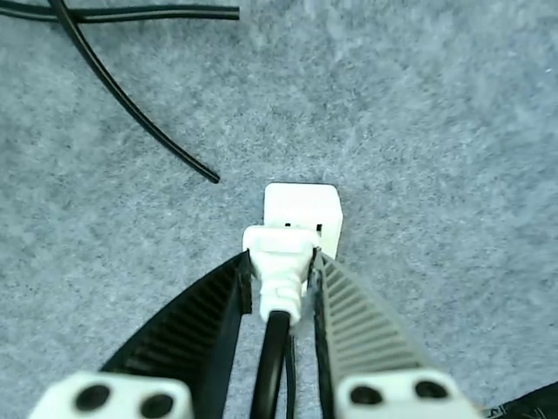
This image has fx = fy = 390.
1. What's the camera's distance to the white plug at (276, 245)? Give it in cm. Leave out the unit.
14.0
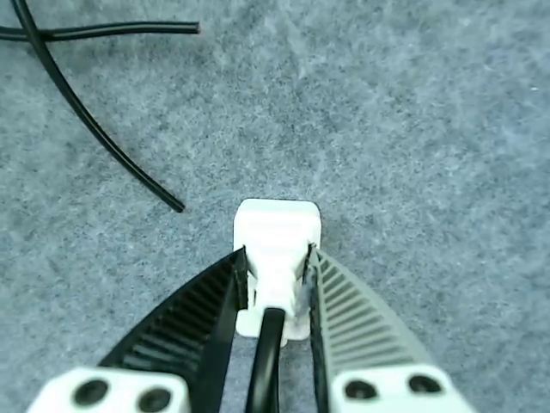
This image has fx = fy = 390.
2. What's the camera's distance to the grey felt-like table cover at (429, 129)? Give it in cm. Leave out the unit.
12.0
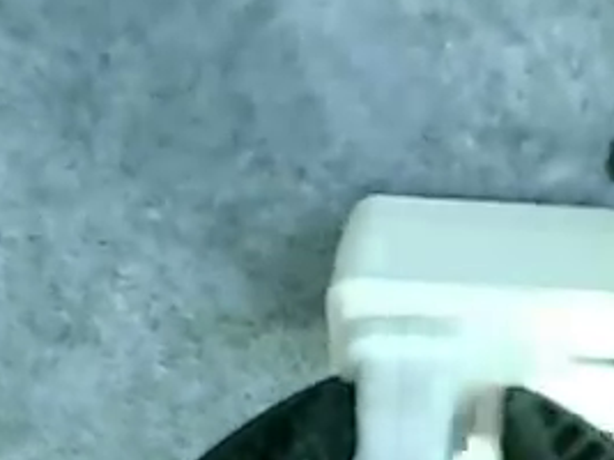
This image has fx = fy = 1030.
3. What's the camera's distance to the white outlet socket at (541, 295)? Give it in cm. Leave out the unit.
10.6
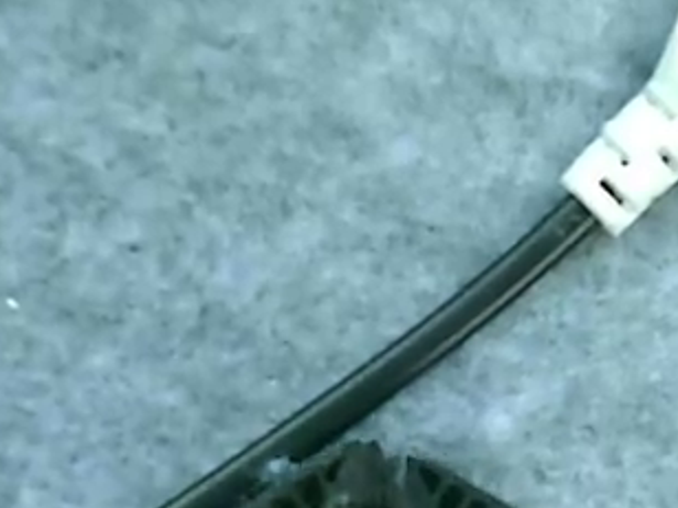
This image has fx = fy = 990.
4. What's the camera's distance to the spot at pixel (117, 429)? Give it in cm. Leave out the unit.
12.1
